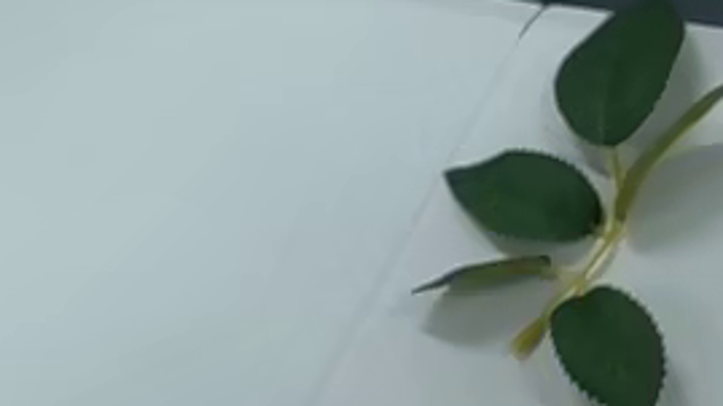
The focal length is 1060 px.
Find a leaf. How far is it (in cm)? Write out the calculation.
Position in the image: (608, 87)
Edge pixels: (571, 123), (679, 15)
Span in pixels = sqrt((679 - 571)^2 + (123 - 15)^2) = 153 px
Actual span ≈ 5.1 cm
Depth = focal length * actual span / span in pixels = 1060 * 5.1 / 153 = 35.3 cm
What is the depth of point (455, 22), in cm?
39.1
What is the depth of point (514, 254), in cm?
33.4
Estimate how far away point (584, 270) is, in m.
0.319
